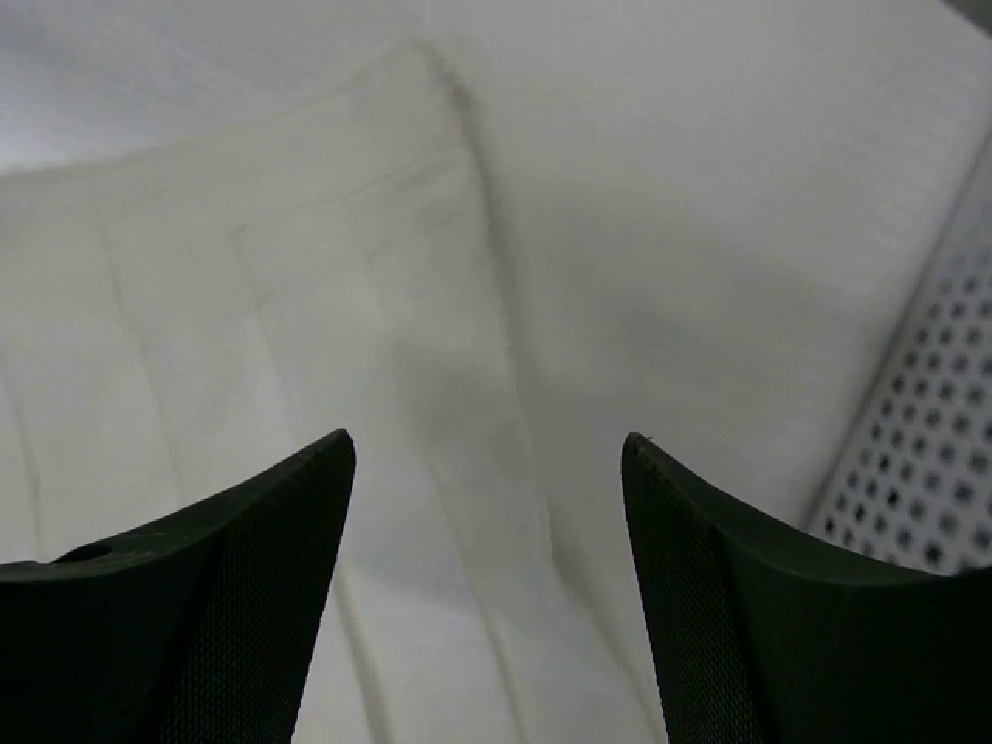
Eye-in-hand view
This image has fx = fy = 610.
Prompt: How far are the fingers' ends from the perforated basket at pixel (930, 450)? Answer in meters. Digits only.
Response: 0.160

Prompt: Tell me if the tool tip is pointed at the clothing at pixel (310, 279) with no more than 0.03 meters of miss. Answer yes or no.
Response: No

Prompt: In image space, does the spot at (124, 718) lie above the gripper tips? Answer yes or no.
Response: No

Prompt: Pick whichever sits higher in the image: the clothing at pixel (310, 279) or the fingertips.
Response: The clothing at pixel (310, 279)

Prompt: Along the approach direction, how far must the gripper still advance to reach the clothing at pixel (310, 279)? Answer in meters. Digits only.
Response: 0.074

